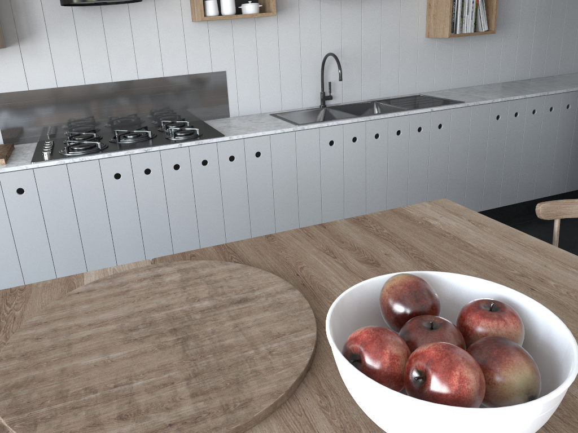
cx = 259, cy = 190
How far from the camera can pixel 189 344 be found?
0.91 metres

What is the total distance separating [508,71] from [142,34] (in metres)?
2.82

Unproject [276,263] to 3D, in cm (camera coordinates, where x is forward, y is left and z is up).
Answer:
(124, -4, -18)

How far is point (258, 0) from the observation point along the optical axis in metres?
3.10

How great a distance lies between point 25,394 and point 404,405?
609mm

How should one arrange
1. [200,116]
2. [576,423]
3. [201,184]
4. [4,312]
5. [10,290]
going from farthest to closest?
[200,116] > [201,184] > [10,290] > [4,312] > [576,423]

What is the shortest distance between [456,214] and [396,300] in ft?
2.65

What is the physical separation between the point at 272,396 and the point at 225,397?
0.07 metres

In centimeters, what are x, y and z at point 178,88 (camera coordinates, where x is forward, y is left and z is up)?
(309, 51, 63)

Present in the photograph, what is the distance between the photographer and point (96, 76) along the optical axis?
115 inches

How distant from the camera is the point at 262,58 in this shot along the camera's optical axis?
10.6ft

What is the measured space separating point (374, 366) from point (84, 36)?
273cm

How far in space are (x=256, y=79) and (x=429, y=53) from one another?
134cm

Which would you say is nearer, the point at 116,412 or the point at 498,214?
the point at 116,412

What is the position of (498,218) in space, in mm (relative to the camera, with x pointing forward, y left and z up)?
(3546, -1696, -204)

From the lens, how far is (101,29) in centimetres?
285

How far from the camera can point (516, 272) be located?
3.67 feet

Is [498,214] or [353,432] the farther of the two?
[498,214]

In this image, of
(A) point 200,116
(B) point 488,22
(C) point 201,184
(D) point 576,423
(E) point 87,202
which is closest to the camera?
(D) point 576,423

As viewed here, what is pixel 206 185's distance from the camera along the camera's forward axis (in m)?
2.73

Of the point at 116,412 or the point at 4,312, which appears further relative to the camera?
the point at 4,312

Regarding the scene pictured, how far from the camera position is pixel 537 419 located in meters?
0.55

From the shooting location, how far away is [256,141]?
2755 millimetres
